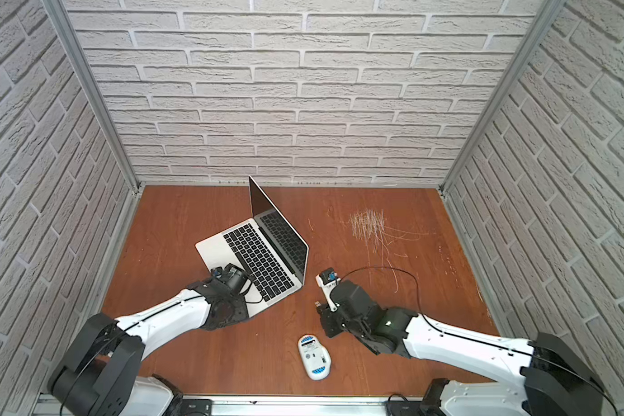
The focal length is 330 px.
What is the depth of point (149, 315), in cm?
51.7
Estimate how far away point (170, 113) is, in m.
1.041
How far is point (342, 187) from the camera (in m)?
1.249
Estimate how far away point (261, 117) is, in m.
1.054
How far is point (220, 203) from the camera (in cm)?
118.1
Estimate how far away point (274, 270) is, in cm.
99.5
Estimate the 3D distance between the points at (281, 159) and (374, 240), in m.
0.431
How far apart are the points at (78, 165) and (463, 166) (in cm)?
124.1
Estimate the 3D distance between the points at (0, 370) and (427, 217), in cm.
123.7
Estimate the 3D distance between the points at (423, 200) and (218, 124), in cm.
78.0
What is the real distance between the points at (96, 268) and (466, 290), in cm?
113.8
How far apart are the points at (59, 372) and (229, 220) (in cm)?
72.5
